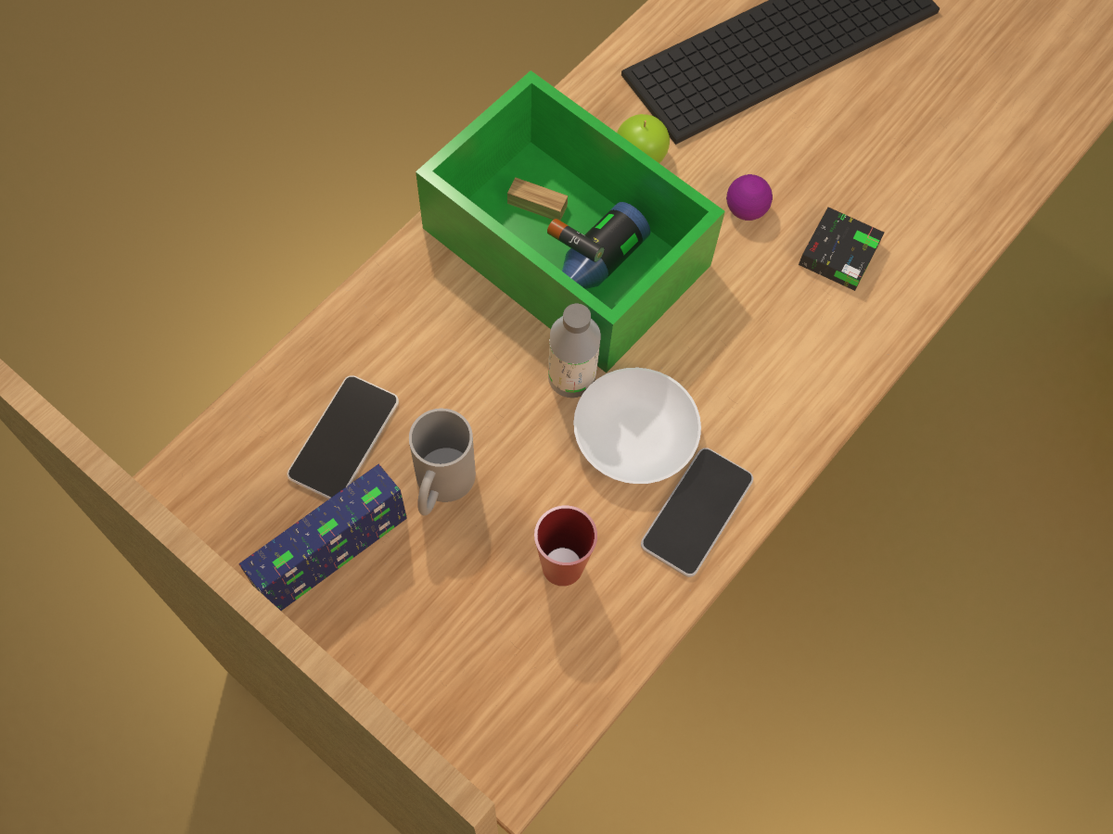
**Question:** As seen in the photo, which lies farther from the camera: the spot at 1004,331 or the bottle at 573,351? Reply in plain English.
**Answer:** The spot at 1004,331 is the more distant one.

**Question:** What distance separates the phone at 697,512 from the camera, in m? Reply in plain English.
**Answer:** 1.43 m, roughly.

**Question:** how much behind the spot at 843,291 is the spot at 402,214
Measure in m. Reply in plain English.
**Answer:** The gap is 0.95 m.

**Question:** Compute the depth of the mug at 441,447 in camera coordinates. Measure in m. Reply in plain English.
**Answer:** 1.46 m.

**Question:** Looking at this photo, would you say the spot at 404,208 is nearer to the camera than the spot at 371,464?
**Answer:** no

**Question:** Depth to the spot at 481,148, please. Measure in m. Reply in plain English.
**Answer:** 1.54 m from the camera.

